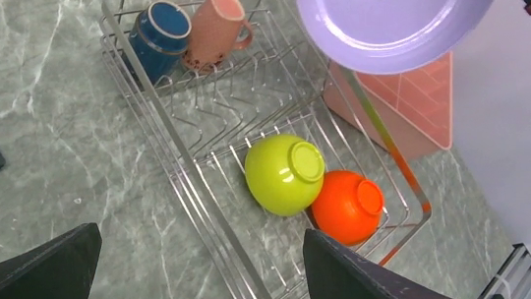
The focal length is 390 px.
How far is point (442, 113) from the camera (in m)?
0.705
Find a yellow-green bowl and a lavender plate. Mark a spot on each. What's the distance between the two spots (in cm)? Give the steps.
Yellow-green bowl: pixel (283, 166), depth: about 46.7 cm
Lavender plate: pixel (384, 12), depth: about 39.8 cm
Difference in the image plane: about 18.4 cm
Depth difference = 46.7 - 39.8 = 6.9 cm
Distance = sqrt(difference in the image plane^2 + depth difference^2) = sqrt(18.4^2 + 6.9^2) = 19.7 cm
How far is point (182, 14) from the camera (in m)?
0.426
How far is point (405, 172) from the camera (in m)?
0.532
